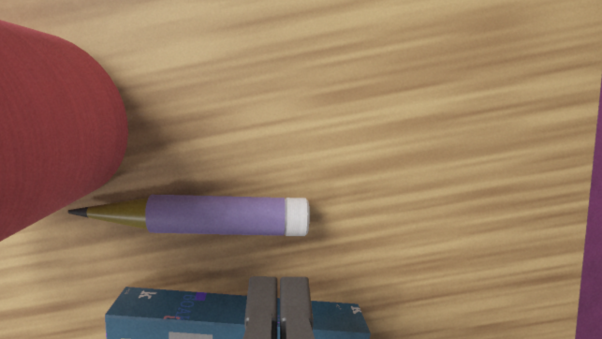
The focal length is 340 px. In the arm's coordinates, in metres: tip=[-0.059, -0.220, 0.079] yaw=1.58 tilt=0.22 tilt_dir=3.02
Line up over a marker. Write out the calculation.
Marker: pixel (207, 214)
Where the gripper would land: (276, 240)
Error right in the image: about -0.027 m
Error up in the image: about 0.018 m
Image right, in the arm's axes = (cos(yaw), sin(yaw)) = (cos(1.58), sin(1.58)) = (-0.009, 1.000)
Image up, in the arm's axes = (-sin(yaw), cos(yaw)) = (-1.000, -0.009)
Move = error right * image right + error up * image up = -0.027 * (-0.009, 1.000) + 0.018 * (-1.000, -0.009) = (-0.018, -0.027) m
New position = tip + move = (-0.059, -0.220) + (-0.018, -0.027) = (-0.077, -0.247) m
Length of the move = sqrt((-0.018)^2 + (-0.027)^2) = 0.032 m
Already lined up (within 0.02 m)? 0.032 >= 0.02, so no
